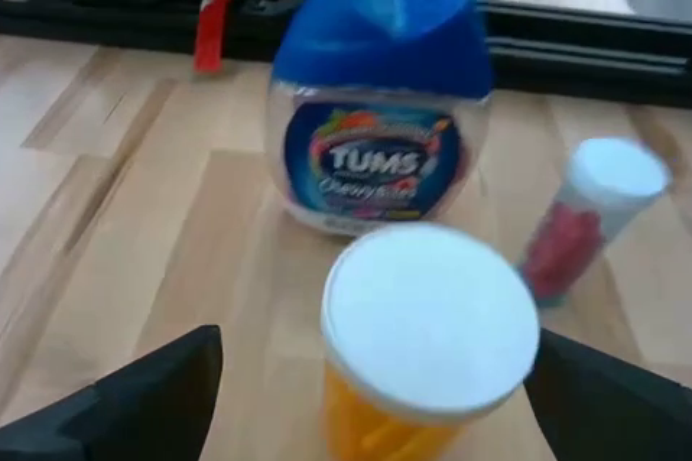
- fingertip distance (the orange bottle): 2.0 cm.
